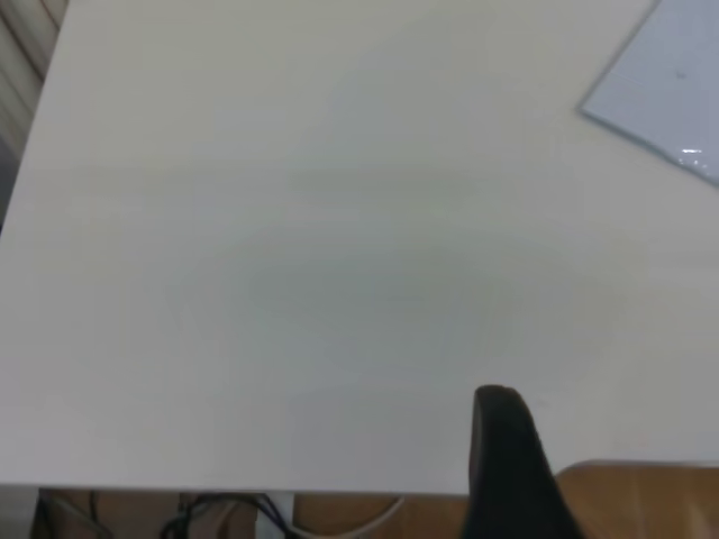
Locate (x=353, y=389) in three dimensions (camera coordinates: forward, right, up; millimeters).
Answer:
(485, -10, -79)

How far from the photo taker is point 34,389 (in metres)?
0.492

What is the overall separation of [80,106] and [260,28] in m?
0.170

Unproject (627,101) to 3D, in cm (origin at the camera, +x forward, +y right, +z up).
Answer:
(57.5, 21.5, 14.6)

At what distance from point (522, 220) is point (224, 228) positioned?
0.766ft

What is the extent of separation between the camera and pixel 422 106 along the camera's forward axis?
58.2 cm

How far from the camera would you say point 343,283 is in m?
0.519

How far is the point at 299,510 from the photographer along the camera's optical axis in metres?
1.185

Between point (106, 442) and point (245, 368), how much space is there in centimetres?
10.5

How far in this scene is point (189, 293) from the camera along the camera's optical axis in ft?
1.702

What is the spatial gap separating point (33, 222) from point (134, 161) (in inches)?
3.61

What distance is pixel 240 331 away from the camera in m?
0.505

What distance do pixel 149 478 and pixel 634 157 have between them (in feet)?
1.433

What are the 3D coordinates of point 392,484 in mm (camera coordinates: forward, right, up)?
(459, 17, -138)

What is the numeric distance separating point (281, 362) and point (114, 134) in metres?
0.250

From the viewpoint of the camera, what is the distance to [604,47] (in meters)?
0.599

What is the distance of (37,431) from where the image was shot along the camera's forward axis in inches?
18.87

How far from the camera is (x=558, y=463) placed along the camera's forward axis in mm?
463
